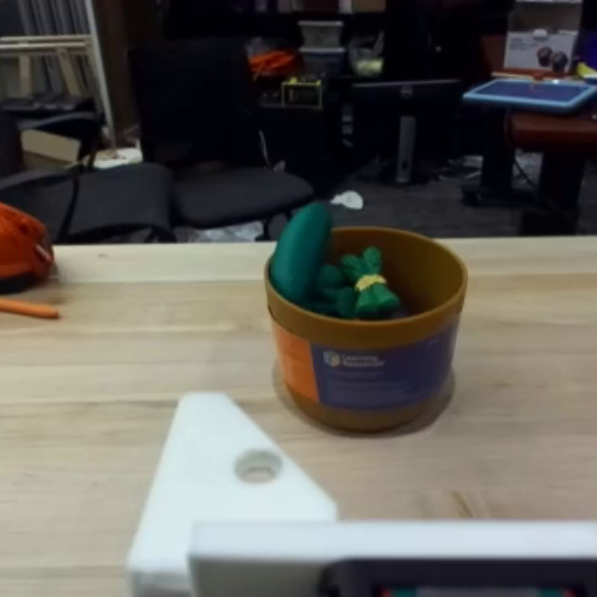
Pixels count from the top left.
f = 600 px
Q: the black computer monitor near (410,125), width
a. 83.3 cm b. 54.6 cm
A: b.
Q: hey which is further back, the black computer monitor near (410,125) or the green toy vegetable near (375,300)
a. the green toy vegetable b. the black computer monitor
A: b.
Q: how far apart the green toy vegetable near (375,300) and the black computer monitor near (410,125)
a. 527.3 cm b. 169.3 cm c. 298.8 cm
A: c.
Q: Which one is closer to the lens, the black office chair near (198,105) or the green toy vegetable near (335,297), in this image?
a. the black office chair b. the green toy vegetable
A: b.
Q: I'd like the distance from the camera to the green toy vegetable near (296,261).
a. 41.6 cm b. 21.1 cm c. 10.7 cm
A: a.
